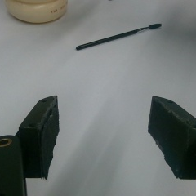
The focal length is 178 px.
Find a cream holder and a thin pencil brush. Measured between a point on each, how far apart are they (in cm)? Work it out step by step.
Cream holder: at (36, 9), depth ~ 26.5 cm
Thin pencil brush: at (118, 37), depth ~ 28.3 cm
Difference in the image plane ~ 13.0 cm
Depth difference = 28.3 - 26.5 = 1.8 cm
Total distance = sqrt(difference in the image plane**2 + depth difference**2) = sqrt(13.0**2 + 1.8**2) = 13.1 cm
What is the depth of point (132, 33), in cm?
29.2
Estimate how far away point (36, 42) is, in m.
0.260
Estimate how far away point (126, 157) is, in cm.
17.6
